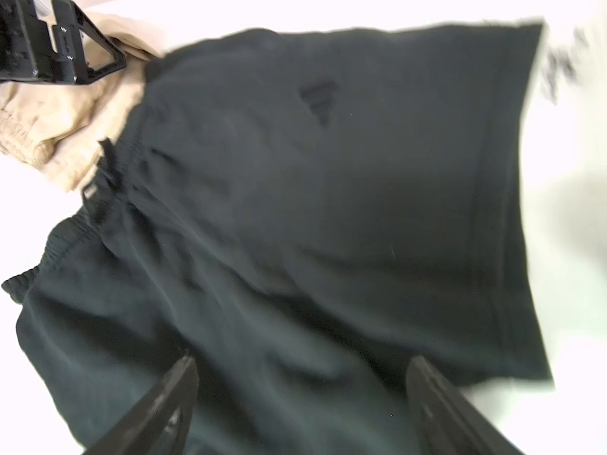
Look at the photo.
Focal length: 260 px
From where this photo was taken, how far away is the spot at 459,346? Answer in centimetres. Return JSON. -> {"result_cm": 18.7}
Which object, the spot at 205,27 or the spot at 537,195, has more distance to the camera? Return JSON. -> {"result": "spot at 205,27"}
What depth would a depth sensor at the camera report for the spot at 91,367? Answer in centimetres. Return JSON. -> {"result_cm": 23.7}
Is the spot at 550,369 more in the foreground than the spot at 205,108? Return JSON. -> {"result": true}
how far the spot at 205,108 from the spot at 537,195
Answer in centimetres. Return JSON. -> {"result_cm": 35.4}
